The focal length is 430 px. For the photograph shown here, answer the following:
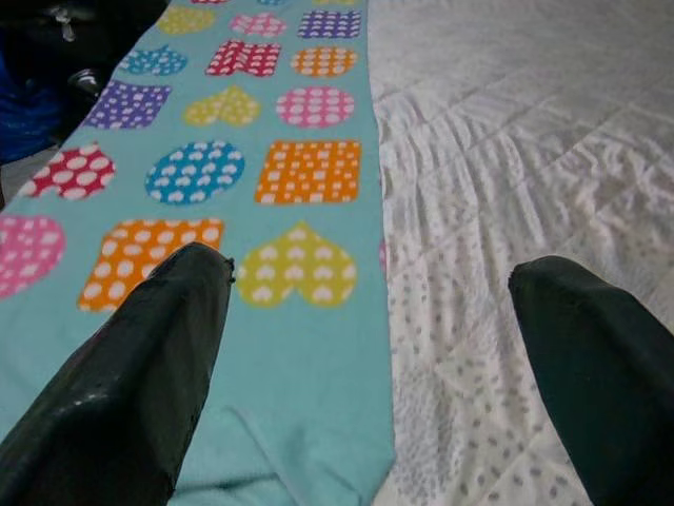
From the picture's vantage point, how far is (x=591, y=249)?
485 millimetres

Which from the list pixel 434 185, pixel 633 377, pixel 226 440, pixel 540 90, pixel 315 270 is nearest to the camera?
pixel 633 377

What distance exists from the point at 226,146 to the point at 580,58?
2.226ft

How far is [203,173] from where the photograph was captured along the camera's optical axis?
597mm

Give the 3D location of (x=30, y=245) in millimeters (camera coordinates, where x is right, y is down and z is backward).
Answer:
(-360, -7, -510)

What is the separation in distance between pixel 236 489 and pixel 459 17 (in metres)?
1.013

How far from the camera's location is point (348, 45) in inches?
34.01

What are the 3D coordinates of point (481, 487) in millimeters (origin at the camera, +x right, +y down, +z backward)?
(111, 178, -326)

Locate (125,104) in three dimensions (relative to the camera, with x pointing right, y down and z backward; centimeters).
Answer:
(-35.3, -24.7, -72.8)

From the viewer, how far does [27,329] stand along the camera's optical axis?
1.406ft

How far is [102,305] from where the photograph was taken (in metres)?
0.447

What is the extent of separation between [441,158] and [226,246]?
12.66 inches

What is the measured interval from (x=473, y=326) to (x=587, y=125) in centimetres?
43.0

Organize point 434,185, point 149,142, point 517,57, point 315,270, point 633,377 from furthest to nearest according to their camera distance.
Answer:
point 517,57 > point 149,142 > point 434,185 > point 315,270 > point 633,377

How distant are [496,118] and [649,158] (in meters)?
0.214

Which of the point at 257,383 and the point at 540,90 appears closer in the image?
the point at 257,383

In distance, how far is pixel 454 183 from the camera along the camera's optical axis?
1.869 feet

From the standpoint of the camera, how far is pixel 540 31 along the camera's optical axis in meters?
0.902

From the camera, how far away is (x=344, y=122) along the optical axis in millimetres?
676

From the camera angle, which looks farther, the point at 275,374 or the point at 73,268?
the point at 73,268

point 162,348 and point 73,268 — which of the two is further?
point 73,268

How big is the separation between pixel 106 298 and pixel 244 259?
0.482ft

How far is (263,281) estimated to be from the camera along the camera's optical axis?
46.3 centimetres
